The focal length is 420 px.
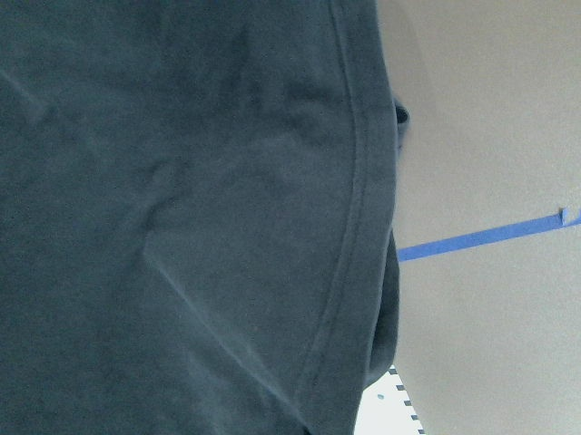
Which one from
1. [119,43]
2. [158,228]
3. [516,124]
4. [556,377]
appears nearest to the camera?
[516,124]

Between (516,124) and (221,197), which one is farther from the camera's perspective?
(221,197)

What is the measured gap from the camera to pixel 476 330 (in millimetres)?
285

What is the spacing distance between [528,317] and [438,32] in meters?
0.189

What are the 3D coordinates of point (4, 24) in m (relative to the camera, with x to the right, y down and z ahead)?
(-0.166, -0.111, 0.242)

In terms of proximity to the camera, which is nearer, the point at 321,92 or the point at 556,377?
the point at 321,92

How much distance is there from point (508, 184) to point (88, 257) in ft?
0.873

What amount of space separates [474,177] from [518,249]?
0.056 metres

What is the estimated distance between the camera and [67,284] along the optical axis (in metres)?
0.290

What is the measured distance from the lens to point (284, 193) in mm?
238

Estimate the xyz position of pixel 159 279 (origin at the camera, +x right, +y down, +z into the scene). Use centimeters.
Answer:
(-8.6, 4.2, 27.4)

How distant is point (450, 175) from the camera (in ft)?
0.772

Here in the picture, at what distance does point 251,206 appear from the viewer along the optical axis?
24.7cm

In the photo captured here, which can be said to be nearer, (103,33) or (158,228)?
(103,33)

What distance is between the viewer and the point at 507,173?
0.747 ft

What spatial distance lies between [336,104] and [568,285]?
7.08 inches

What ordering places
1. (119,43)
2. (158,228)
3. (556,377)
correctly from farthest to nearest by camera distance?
(556,377)
(158,228)
(119,43)

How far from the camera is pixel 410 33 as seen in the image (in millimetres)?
205

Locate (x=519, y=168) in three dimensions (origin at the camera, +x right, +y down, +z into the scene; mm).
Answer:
(122, -26, 225)

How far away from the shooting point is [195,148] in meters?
0.251

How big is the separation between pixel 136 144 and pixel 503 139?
0.211 meters

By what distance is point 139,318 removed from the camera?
0.284m

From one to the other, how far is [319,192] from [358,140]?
0.035 metres
